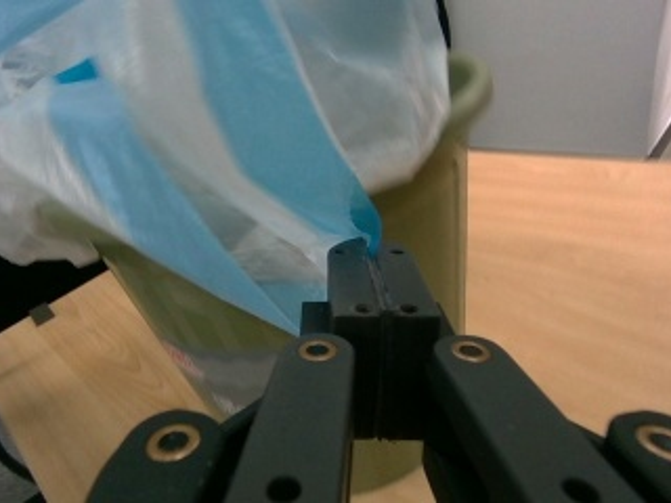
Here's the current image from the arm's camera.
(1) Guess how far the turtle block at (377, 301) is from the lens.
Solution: I can't answer that: there isn't a turtle block in the photo.
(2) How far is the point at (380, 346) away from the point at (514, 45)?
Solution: That's roughly 1.972 metres.
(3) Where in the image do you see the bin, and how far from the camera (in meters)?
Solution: (416, 229), 0.189 metres
